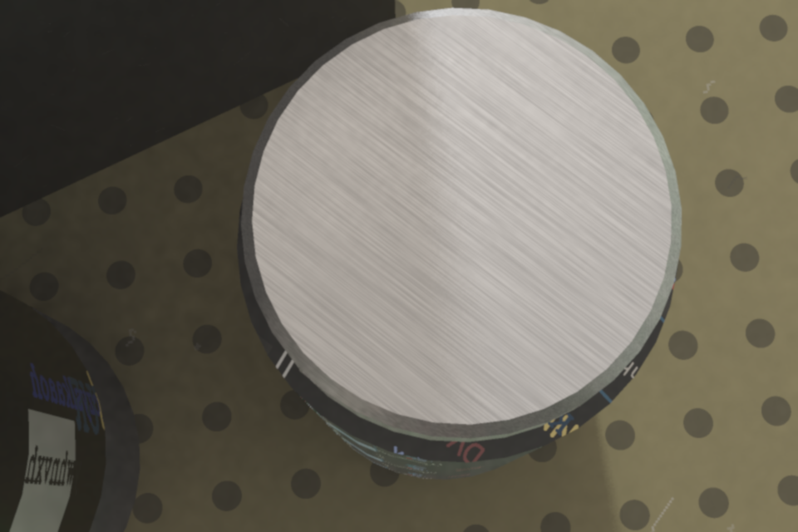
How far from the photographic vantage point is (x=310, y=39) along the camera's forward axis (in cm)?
34.5

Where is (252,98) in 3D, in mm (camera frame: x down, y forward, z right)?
(-47, 366, -41)

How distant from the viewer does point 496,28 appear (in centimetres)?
21.0

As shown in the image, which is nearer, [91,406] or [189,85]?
[91,406]

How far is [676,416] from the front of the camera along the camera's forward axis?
0.350 m

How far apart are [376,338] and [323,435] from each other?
0.506ft

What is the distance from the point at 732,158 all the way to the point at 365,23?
0.357 feet

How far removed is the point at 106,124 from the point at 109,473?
0.089m

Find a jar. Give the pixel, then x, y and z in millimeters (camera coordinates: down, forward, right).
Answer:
(459, 238), at (-4, 203, 9)

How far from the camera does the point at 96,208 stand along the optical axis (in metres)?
0.362

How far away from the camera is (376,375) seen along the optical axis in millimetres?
199

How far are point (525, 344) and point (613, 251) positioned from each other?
0.020m

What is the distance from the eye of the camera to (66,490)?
0.906ft

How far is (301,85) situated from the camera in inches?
8.21

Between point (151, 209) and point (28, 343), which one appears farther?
point (151, 209)

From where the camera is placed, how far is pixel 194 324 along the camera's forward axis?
0.356m

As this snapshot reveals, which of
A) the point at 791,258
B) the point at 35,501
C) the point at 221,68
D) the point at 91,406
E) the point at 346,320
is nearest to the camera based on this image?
the point at 346,320

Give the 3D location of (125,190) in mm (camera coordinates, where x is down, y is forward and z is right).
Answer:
(-21, 363, -76)
